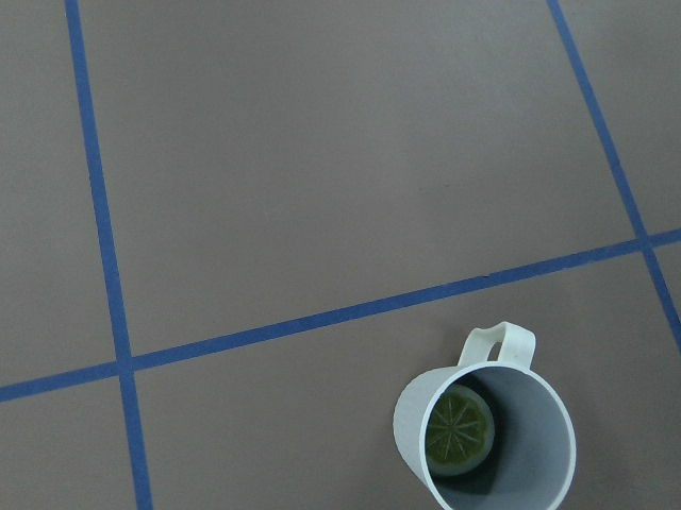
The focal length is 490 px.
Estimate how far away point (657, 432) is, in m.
0.350
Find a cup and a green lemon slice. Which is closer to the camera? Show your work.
Cup: at (526, 473), depth: about 28.9 cm
Green lemon slice: at (460, 430), depth: about 32.3 cm
Depths: 28.9 < 32.3
Closer to the camera: cup
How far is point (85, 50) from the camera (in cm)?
38.5
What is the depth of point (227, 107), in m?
0.383
